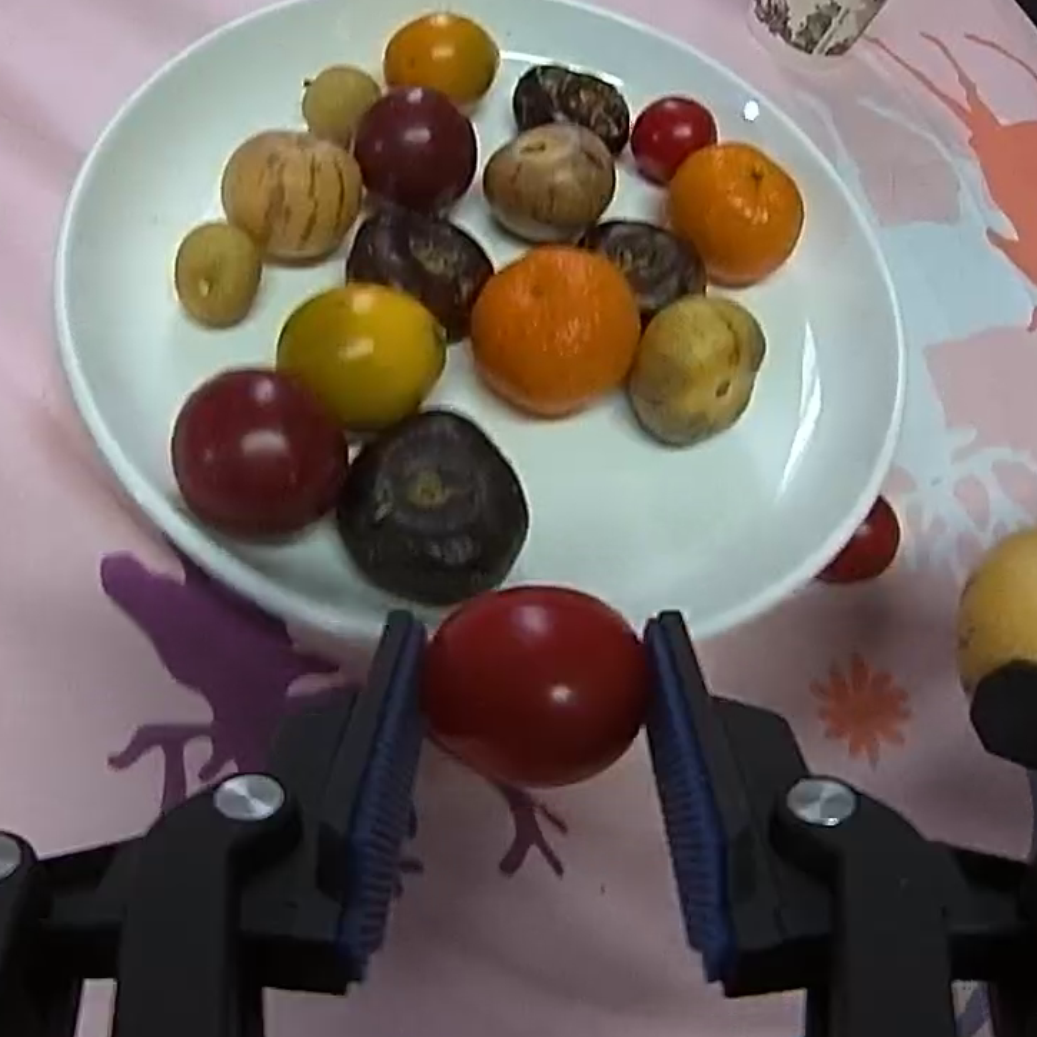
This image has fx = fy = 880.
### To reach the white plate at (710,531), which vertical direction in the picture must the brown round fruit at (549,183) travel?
down

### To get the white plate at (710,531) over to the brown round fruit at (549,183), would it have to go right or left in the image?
left

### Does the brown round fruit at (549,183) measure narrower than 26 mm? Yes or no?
No.

